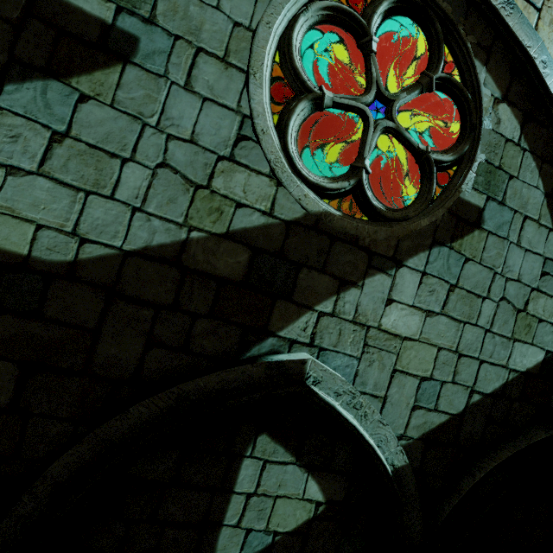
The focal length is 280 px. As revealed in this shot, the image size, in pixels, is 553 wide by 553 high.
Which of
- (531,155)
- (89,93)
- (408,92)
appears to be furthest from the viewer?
(531,155)

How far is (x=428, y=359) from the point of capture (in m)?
3.38

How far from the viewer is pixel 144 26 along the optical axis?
7.98ft

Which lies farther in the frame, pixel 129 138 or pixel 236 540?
pixel 236 540

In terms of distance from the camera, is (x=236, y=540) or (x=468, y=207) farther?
(x=468, y=207)

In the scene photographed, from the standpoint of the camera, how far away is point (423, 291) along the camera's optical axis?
331 centimetres

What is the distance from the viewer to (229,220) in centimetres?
271

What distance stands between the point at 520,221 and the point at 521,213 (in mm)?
101

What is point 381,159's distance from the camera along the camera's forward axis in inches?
382

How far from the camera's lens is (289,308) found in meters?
2.90

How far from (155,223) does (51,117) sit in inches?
45.3

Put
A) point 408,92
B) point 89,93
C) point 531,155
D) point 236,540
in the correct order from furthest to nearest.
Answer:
point 531,155 → point 408,92 → point 236,540 → point 89,93

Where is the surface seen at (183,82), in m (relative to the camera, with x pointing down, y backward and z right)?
(-1.78, -2.54, -0.85)

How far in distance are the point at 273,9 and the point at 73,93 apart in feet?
6.63

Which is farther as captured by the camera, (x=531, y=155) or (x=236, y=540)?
(x=531, y=155)

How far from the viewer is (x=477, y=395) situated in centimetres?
361

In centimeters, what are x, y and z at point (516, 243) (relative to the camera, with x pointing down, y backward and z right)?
(-44, -363, 315)

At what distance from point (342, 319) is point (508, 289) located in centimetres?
241

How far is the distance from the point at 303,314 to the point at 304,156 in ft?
24.3

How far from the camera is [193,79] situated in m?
2.55

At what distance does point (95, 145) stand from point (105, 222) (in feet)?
2.16

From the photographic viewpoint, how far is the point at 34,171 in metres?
2.28

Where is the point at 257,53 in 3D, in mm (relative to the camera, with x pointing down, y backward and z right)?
(-2166, -2682, -180)
